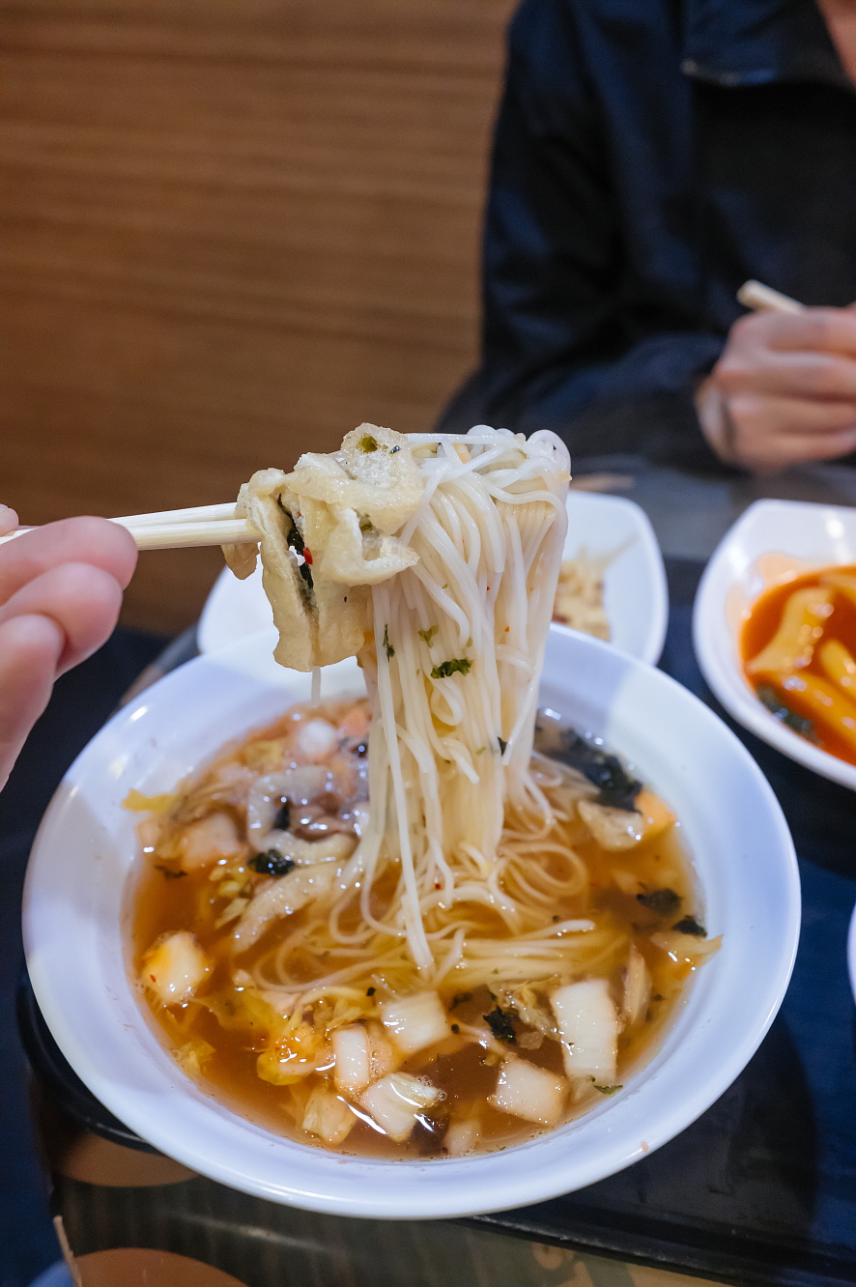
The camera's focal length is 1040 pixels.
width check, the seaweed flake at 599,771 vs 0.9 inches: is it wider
no

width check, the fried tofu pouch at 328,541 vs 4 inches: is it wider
no

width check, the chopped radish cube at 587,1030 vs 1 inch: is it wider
no

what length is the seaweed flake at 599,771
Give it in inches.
1.3 inches

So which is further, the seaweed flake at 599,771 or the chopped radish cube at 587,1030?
the seaweed flake

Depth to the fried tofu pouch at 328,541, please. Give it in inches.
9.7 inches

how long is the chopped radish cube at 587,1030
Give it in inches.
1.0 inches

